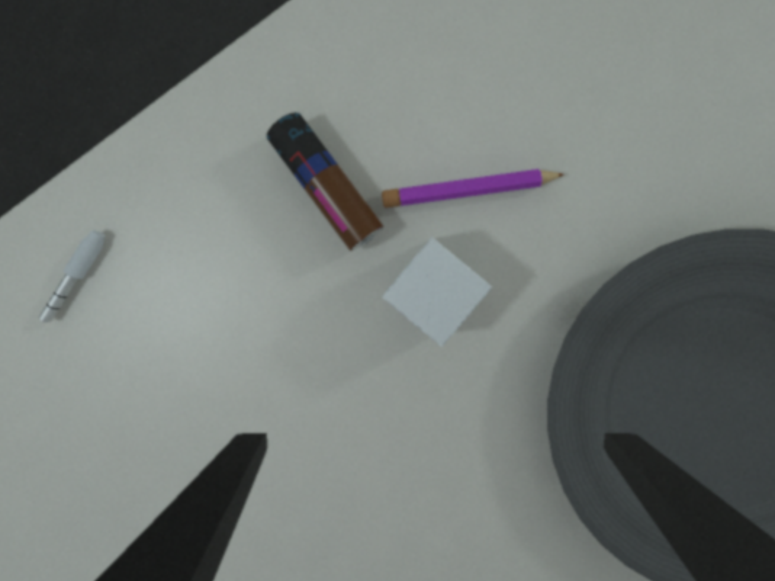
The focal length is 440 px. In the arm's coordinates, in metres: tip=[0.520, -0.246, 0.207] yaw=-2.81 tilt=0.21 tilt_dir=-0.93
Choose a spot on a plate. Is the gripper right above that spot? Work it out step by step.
Plate: pixel (719, 394)
Going straight down, the gripper lands at: (427, 335)
Offset right in the image ≈ 0.143 m
Offset up in the image ≈ -0.027 m
Image right, in the arm's axes = (cos(yaw), sin(yaw)) = (cos(-2.81), sin(-2.81)) = (-0.946, -0.326)
Image up, in the arm's axes = (-sin(yaw), cos(yaw)) = (0.326, -0.946)
Move = offset right * image right + offset up * image up = 0.143 * (-0.946, -0.326) + (-0.027) * (0.326, -0.946) = (-0.144, -0.021) m
Goal = tip + move = (0.520, -0.246) + (-0.144, -0.021) = (0.376, -0.267) m
Distance to move = sqrt((-0.144)^2 + (-0.021)^2) = 0.146 m
Lined up (within 0.02 m)? 0.146 >= 0.02, so no
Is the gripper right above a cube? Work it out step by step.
Cube: pixel (437, 292)
Going straight down, the gripper lands at: (427, 335)
Offset right in the image ≈ 0.004 m
Offset up in the image ≈ 0.025 m
Image right, in the arm's axes = (cos(yaw), sin(yaw)) = (cos(-2.81), sin(-2.81)) = (-0.946, -0.326)
Image up, in the arm's axes = (-sin(yaw), cos(yaw)) = (0.326, -0.946)
Move = offset right * image right + offset up * image up = 0.004 * (-0.946, -0.326) + 0.025 * (0.326, -0.946) = (0.004, -0.025) m
Goal = tip + move = (0.520, -0.246) + (0.004, -0.025) = (0.524, -0.271) m
Distance to move = sqrt(0.004^2 + (-0.025)^2) = 0.025 m
Lined up (within 0.02 m)? 0.025 >= 0.02, so no
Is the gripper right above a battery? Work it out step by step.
Battery: pixel (324, 180)
Going straight down, the gripper lands at: (427, 335)
Offset right in the image ≈ -0.049 m
Offset up in the image ≈ 0.077 m
Image right, in the arm's axes = (cos(yaw), sin(yaw)) = (cos(-2.81), sin(-2.81)) = (-0.946, -0.326)
Image up, in the arm's axes = (-sin(yaw), cos(yaw)) = (0.326, -0.946)
Move = offset right * image right + offset up * image up = -0.049 * (-0.946, -0.326) + 0.077 * (0.326, -0.946) = (0.071, -0.057) m
Goal = tip + move = (0.520, -0.246) + (0.071, -0.057) = (0.591, -0.303) m
Distance to move = sqrt(0.071^2 + (-0.057)^2) = 0.091 m
Lined up (within 0.02 m)? 0.091 >= 0.02, so no
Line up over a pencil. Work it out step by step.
Pencil: pixel (468, 188)
Going straight down, the gripper lands at: (427, 335)
Offset right in the image ≈ 0.020 m
Offset up in the image ≈ 0.074 m
Image right, in the arm's axes = (cos(yaw), sin(yaw)) = (cos(-2.81), sin(-2.81)) = (-0.946, -0.326)
Image up, in the arm's axes = (-sin(yaw), cos(yaw)) = (0.326, -0.946)
Move = offset right * image right + offset up * image up = 0.020 * (-0.946, -0.326) + 0.074 * (0.326, -0.946) = (0.005, -0.077) m
Goal = tip + move = (0.520, -0.246) + (0.005, -0.077) = (0.525, -0.323) m
Distance to move = sqrt(0.005^2 + (-0.077)^2) = 0.077 m
Lined up to begin with (within 0.02 m)? 0.077 >= 0.02, so no
